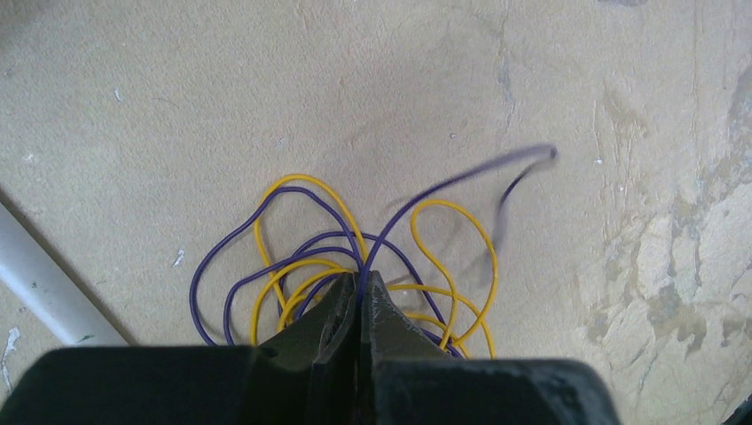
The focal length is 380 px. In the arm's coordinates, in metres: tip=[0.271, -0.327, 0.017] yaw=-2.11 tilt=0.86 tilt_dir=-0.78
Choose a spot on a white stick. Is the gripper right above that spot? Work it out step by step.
White stick: pixel (32, 274)
Where the gripper would land: (357, 277)
Error right in the picture ≈ -0.105 m
Error up in the picture ≈ 0.007 m
Picture right, in the arm's axes = (cos(yaw), sin(yaw)) = (cos(-2.11), sin(-2.11)) = (-0.513, -0.858)
Picture up, in the arm's axes = (-sin(yaw), cos(yaw)) = (0.858, -0.513)
Move = error right * picture right + error up * picture up = -0.105 * (-0.513, -0.858) + 0.007 * (0.858, -0.513) = (0.060, 0.086) m
Goal = tip + move = (0.271, -0.327) + (0.060, 0.086) = (0.331, -0.241) m
Length of the move = sqrt(0.060^2 + 0.086^2) = 0.105 m
Lined up (within 0.02 m)? 0.105 >= 0.02, so no
